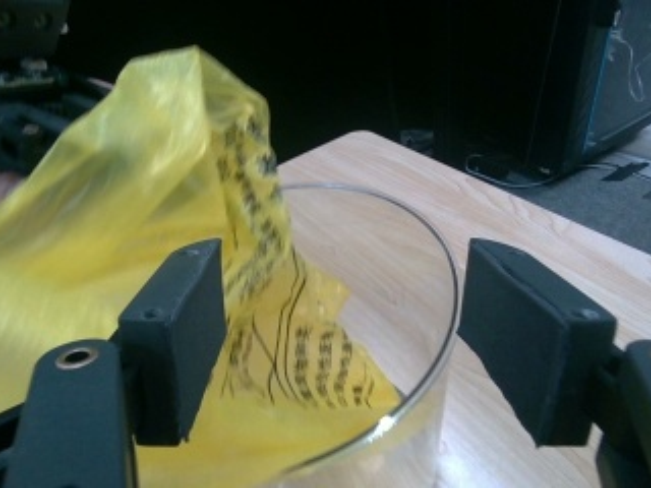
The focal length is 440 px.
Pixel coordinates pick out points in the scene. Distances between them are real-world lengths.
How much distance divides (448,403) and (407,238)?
14.5 centimetres

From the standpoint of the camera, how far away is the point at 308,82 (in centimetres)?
127.9

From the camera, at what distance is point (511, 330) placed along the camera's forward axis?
85 millimetres

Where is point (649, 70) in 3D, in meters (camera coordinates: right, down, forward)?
(1.045, -0.562, 1.461)

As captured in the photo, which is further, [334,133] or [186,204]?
[334,133]

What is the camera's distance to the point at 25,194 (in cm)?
13.7

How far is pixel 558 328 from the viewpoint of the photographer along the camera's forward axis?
7.2cm

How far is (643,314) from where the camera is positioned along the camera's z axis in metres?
0.332

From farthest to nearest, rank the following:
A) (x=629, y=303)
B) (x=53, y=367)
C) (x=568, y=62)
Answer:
(x=568, y=62), (x=629, y=303), (x=53, y=367)

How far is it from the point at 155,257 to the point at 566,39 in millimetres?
1398

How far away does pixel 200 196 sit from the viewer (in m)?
0.147

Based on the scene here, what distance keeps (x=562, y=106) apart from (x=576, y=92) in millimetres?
54

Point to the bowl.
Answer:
[432, 326]

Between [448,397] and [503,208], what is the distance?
226 mm

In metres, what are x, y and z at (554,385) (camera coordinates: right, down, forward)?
(0.038, 0.023, 0.074)

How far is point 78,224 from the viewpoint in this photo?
0.475 ft

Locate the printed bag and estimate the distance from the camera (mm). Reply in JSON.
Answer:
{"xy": [184, 222], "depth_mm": 148}

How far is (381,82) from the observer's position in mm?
1423

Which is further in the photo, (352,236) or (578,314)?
(352,236)
